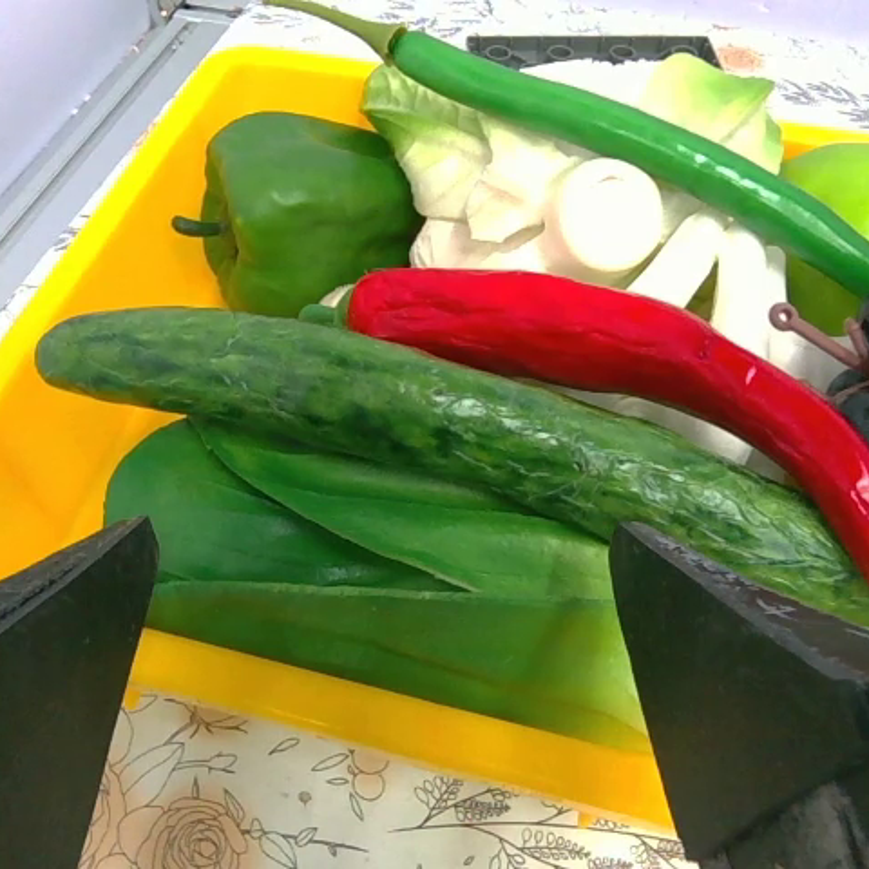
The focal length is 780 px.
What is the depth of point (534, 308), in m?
0.192
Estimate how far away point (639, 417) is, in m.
0.188
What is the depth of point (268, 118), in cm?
27.4
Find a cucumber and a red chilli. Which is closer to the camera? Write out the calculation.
Cucumber: pixel (286, 379), depth ≈ 17.2 cm
Red chilli: pixel (522, 324), depth ≈ 19.3 cm
Depths: 17.2 < 19.3
Closer: cucumber
